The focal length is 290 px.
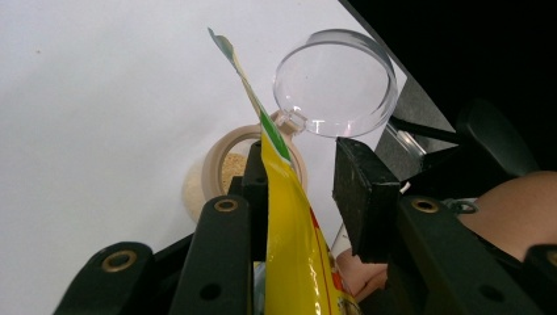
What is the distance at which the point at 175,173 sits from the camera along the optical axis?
26.8 cm

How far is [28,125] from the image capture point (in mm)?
223

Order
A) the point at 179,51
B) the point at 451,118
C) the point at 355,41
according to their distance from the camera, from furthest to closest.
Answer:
the point at 451,118 > the point at 179,51 > the point at 355,41

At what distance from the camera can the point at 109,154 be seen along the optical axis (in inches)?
9.66

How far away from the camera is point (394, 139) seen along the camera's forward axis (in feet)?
4.54

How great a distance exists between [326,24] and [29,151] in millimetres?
375

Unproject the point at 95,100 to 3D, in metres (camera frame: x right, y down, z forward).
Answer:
(-0.161, -0.051, 0.249)

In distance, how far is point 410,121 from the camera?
4.793 ft

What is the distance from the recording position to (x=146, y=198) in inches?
9.90

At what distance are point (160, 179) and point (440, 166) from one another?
38.6 cm

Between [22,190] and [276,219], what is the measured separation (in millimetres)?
234

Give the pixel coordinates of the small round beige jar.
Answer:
(226, 163)

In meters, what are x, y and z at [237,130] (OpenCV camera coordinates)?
(-0.030, -0.020, 0.206)

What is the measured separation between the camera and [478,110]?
370 mm

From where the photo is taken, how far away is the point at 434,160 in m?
1.40

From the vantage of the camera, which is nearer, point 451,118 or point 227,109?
point 227,109

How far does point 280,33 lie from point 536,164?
0.40 m

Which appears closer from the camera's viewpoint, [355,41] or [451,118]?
[355,41]
